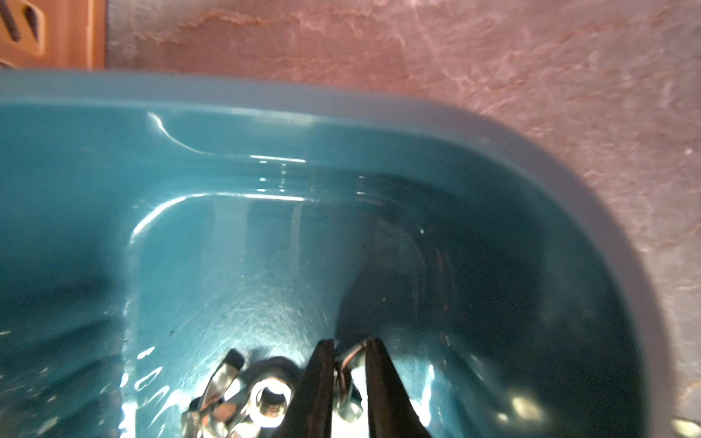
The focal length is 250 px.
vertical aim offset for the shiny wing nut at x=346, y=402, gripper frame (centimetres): down: 2.1
